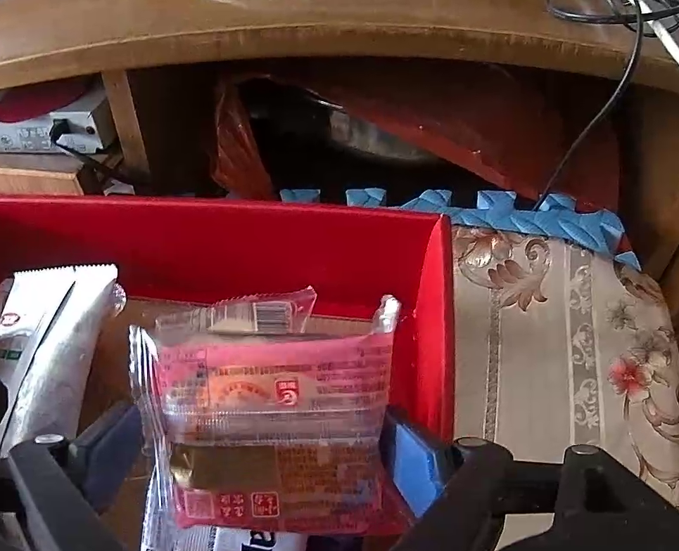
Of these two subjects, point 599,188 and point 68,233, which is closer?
point 68,233

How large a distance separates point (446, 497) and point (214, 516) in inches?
2.87

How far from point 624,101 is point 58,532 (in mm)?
519

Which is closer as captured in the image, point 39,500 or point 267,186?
point 39,500

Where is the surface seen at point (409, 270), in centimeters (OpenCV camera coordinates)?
(3.4, -0.2, 25.3)

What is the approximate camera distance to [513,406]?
0.787 ft

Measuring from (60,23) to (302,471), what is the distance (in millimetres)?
319

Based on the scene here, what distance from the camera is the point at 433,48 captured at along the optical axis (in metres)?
0.243

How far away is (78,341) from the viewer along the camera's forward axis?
194 millimetres

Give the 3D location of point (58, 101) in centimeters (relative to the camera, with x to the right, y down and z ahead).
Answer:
(-19.9, -13.0, 32.7)

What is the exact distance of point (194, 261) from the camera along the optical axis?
0.856 ft

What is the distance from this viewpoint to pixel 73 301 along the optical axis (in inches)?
8.03

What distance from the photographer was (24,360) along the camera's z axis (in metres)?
0.191

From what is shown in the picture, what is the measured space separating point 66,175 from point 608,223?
1.171 ft

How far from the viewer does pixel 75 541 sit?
0.055m

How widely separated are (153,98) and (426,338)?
23.6cm

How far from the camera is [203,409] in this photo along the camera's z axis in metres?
0.123

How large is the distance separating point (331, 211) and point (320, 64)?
164mm

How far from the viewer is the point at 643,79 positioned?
0.237 metres

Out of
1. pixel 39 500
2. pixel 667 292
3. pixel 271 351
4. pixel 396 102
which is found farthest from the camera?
pixel 667 292

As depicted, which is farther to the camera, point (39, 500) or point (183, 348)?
point (183, 348)

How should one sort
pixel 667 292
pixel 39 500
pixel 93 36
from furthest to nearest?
1. pixel 667 292
2. pixel 93 36
3. pixel 39 500

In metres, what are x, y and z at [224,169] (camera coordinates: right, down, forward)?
(-0.079, -0.075, 0.355)
